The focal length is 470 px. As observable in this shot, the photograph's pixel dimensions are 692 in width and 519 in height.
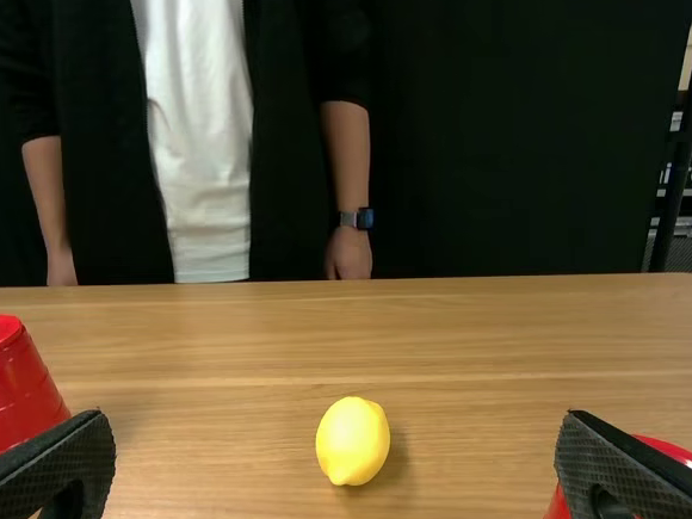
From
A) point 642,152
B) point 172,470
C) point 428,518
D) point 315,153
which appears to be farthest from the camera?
point 642,152

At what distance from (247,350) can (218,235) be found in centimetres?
26.0

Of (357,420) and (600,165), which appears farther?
(600,165)

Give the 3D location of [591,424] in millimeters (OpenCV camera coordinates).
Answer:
(44, 30, 84)

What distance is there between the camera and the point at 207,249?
27.48 inches

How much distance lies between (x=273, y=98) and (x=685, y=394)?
0.553m

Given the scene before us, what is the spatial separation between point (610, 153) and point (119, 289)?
798mm

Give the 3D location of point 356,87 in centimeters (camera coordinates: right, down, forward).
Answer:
(1.4, -24.5, 66.3)

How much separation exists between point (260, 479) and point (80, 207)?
1.719ft

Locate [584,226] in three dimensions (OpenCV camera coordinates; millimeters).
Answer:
(417, -58, 821)

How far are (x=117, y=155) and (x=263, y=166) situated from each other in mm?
203

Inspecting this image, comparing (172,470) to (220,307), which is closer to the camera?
(172,470)

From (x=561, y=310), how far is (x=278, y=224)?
388mm

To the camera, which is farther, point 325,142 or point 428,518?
point 325,142

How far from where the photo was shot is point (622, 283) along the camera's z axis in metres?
0.611

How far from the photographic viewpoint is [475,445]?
34.8 centimetres

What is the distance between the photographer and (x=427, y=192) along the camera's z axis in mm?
788

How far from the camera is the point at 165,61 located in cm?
59.8

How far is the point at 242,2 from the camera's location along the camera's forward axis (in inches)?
23.61

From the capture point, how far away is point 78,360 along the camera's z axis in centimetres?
47.1

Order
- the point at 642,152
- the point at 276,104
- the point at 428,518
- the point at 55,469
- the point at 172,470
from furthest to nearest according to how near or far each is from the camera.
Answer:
the point at 642,152 → the point at 276,104 → the point at 172,470 → the point at 428,518 → the point at 55,469

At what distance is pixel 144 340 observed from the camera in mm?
507

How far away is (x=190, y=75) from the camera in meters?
0.610
